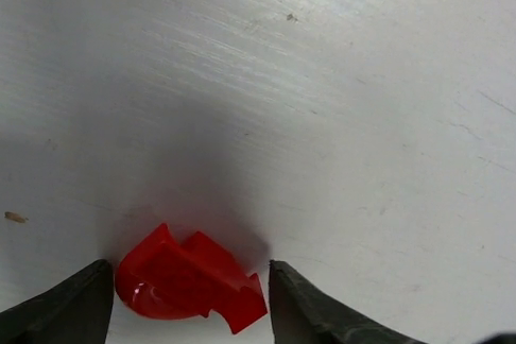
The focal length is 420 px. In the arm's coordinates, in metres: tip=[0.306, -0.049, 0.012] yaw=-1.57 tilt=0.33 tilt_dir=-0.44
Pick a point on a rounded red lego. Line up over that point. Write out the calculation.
Rounded red lego: at (181, 284)
Where the gripper would land: (189, 269)
Error right in the picture ≈ -0.004 m
Error up in the picture ≈ 0.007 m (measured parallel to the ground, though from here the point appears below the landing spot)
Picture right, in the arm's axes = (cos(yaw), sin(yaw)) = (cos(-1.57), sin(-1.57)) = (0.001, -1.000)
Picture up, in the arm's axes = (-sin(yaw), cos(yaw)) = (1.000, 0.001)
Move = error right × picture right + error up × picture up = -0.004 × (0.001, -1.000) + 0.007 × (1.000, 0.001) = (0.007, 0.004) m
Target = tip + move = (0.306, -0.049) + (0.007, 0.004) = (0.313, -0.045) m
Distance to move = √(0.007² + 0.004²) = 0.008 m
Lined up before moving (within 0.02 m)? 0.008 < 0.02, so yes
